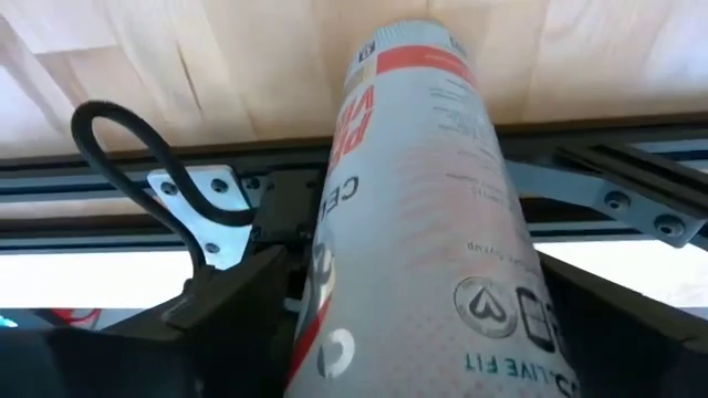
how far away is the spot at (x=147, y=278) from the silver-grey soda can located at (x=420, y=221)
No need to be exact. About 303 millimeters.
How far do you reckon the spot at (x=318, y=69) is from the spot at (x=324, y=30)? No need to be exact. Around 18 millimeters.
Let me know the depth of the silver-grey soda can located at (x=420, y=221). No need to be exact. About 73 millimeters.
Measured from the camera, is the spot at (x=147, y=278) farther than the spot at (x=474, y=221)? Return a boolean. true
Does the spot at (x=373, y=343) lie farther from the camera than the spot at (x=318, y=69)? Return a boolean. false
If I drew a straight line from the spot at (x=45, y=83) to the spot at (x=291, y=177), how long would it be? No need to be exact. Somewhere around 135 millimeters.
